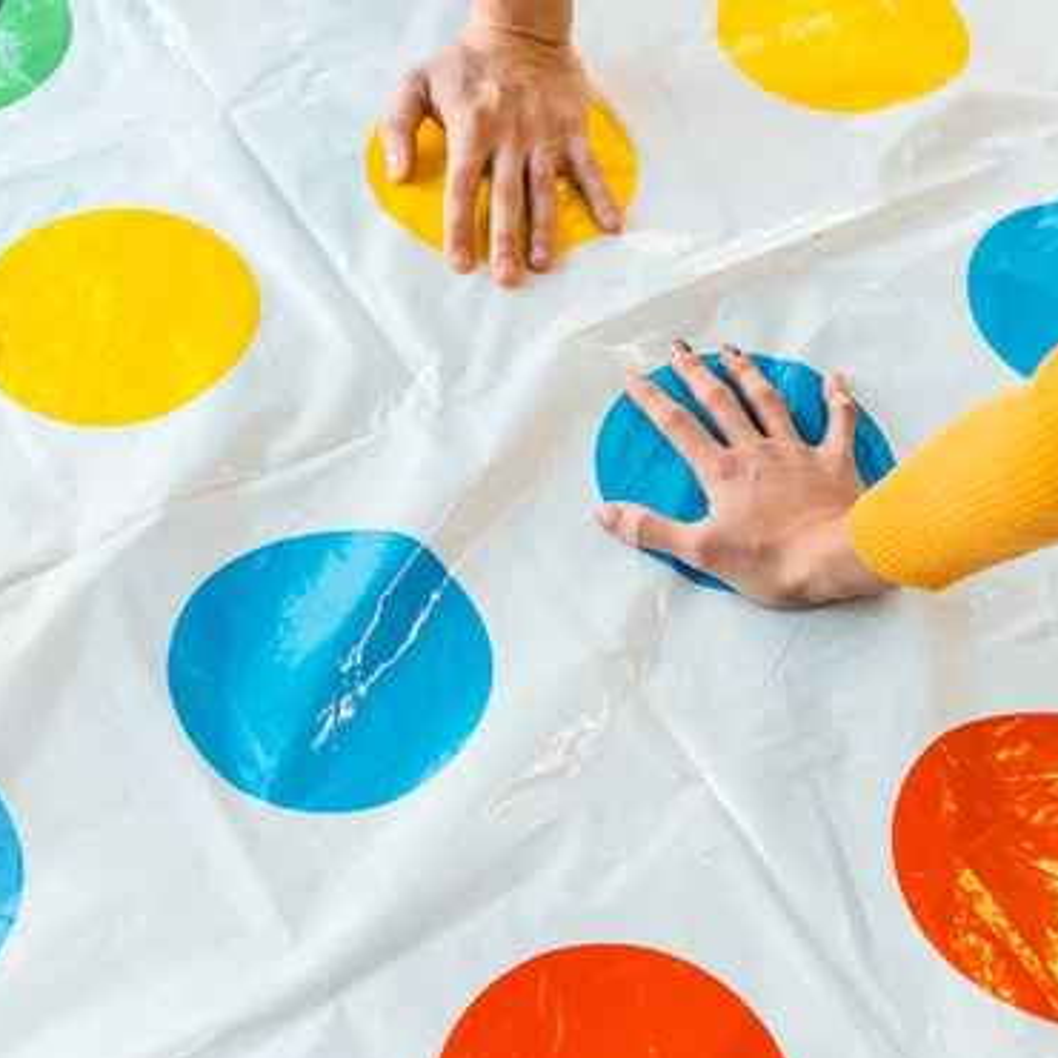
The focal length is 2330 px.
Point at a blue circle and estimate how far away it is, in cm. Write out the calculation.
Pixel: (330, 670)
Edge pixels: (170, 687), (493, 653)
Size in pixels = √((493 − 170)² + (687 − 653)²) = 325 px
Actual size ≈ 16.4 cm
Depth = focal length × actual size / size in pixels = 2330 × 16.4 / 325 = 117.6 cm
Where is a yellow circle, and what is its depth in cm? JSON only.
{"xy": [112, 315], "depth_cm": 127.8}
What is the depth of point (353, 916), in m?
1.107
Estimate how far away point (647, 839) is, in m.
1.142
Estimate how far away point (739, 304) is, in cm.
132.4
